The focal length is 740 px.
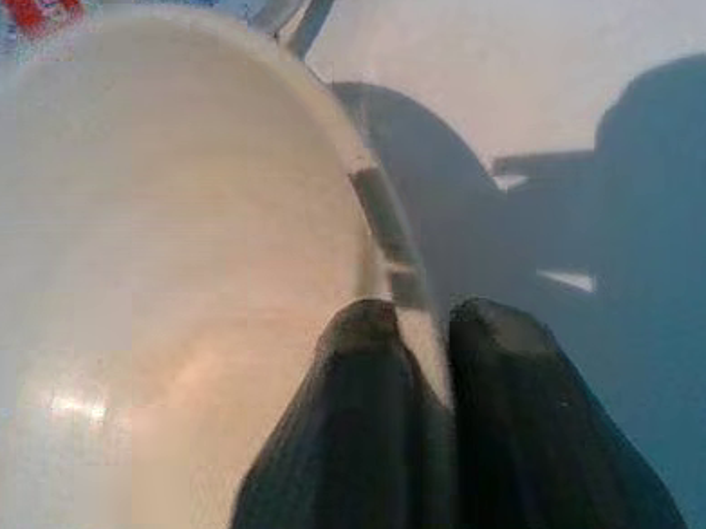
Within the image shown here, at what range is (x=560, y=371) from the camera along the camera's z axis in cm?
7.4

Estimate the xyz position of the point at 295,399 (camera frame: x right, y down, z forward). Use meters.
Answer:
(-0.006, 0.014, 0.078)

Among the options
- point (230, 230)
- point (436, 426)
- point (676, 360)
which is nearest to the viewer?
point (436, 426)

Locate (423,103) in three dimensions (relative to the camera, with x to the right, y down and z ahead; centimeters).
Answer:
(1.5, -3.4, 15.7)

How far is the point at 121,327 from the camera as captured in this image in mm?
177

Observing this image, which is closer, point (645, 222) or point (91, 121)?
point (645, 222)

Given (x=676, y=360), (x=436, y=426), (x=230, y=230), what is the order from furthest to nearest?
(x=230, y=230), (x=676, y=360), (x=436, y=426)

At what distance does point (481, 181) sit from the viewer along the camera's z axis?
5.61 inches

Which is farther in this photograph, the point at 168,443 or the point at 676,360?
the point at 168,443

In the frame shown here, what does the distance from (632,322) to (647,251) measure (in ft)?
0.038

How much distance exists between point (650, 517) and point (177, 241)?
0.415ft

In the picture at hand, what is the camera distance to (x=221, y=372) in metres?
0.163

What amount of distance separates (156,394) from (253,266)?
0.044m

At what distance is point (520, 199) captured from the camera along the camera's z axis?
13.5 cm

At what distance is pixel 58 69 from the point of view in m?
0.159

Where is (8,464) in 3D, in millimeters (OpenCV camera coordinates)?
(-85, 49, 182)

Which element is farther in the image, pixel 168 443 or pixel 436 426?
pixel 168 443

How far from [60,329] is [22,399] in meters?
0.021

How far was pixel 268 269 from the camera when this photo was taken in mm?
153

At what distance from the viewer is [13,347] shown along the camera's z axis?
7.20 inches

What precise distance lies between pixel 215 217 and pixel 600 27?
0.085 metres

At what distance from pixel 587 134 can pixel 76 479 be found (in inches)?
5.57

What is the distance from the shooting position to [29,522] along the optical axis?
0.585 ft
